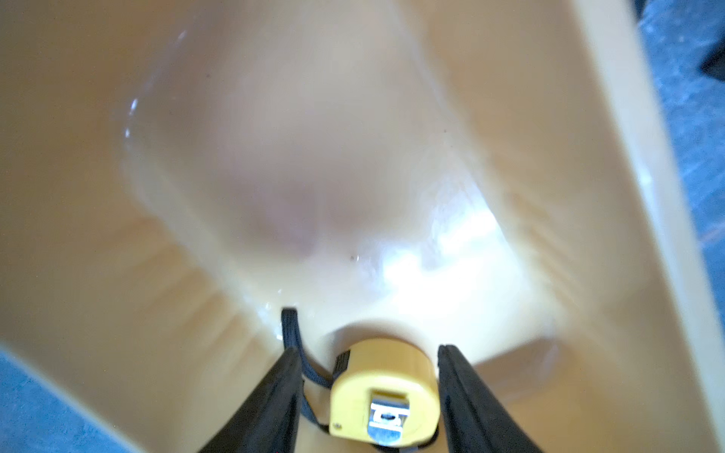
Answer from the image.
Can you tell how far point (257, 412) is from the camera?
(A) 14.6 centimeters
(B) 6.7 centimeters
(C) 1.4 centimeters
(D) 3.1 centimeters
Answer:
B
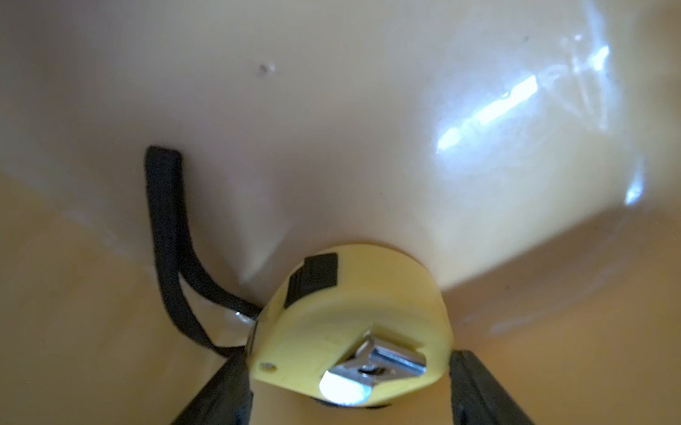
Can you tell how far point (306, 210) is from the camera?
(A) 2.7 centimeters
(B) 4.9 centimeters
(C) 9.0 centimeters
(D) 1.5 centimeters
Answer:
C
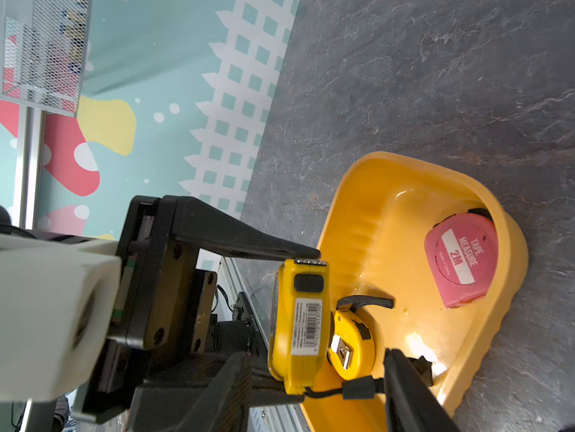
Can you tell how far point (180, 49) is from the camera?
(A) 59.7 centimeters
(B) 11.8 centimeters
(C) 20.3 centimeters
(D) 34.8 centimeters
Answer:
A
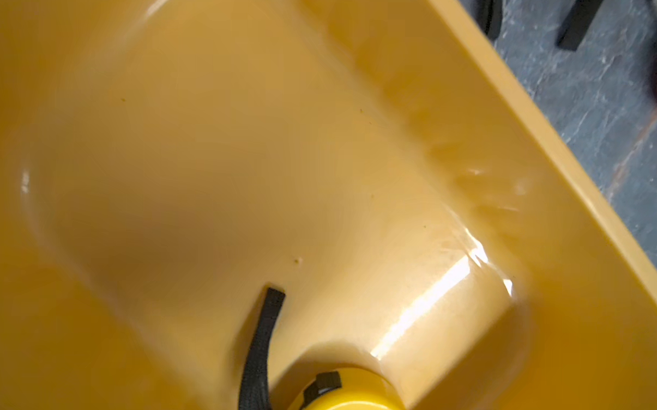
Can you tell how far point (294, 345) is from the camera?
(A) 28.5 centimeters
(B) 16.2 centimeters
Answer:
B
